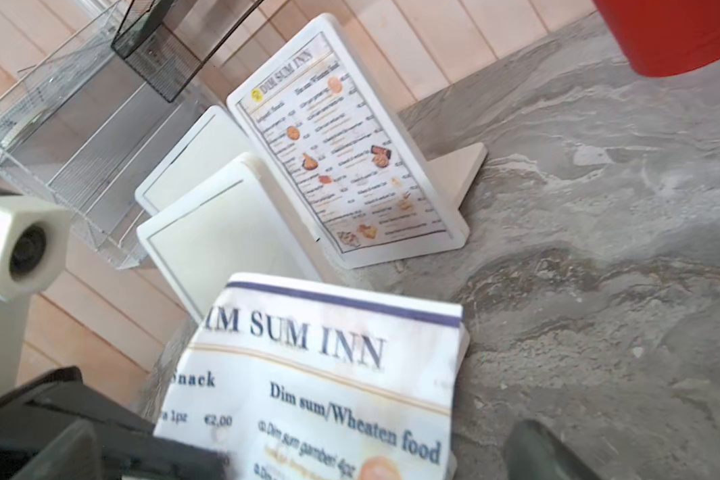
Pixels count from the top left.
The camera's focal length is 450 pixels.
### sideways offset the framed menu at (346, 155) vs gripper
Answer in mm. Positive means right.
30

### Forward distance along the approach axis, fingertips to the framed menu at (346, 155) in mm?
321

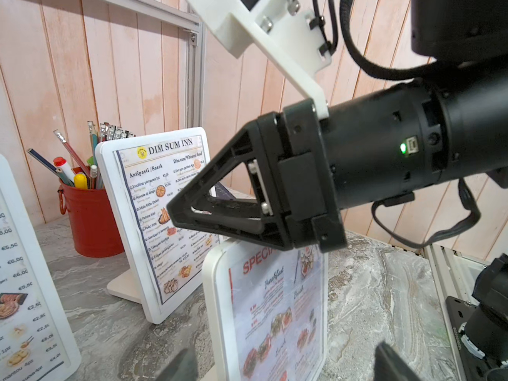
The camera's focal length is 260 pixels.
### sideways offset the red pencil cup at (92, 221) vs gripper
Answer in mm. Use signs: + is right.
-292

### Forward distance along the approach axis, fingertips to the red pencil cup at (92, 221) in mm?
281

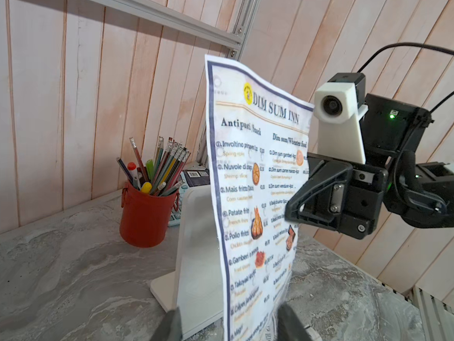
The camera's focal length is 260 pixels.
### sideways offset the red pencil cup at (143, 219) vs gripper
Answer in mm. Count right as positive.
-153

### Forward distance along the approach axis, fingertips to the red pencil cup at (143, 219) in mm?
318

